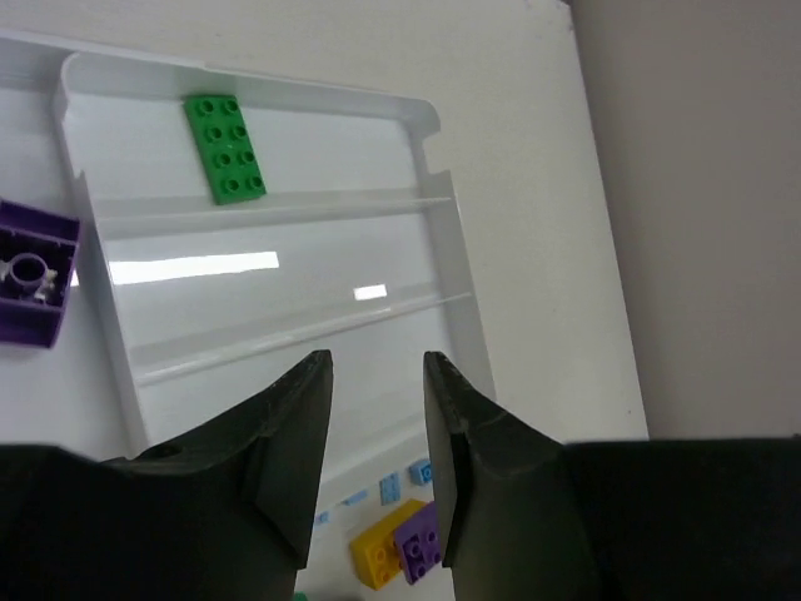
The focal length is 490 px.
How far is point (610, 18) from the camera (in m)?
0.66
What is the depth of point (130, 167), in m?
0.27
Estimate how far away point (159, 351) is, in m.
0.27
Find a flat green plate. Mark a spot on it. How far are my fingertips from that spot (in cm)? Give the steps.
Where the fingertips would meet: at (383, 360), depth ~ 14.9 cm
Flat green plate: at (225, 148), depth ~ 29.7 cm
Ahead = object depth - fingertip depth = 29.7 - 14.9 = 14.8 cm
Right of the fingertips ~ -10.2 cm
Down from the fingertips ~ -11.3 cm
Distance = sqrt(ahead**2 + right**2 + down**2) = sqrt(14.8**2 + (-10.2)**2 + (-11.3)**2) = 21.2 cm
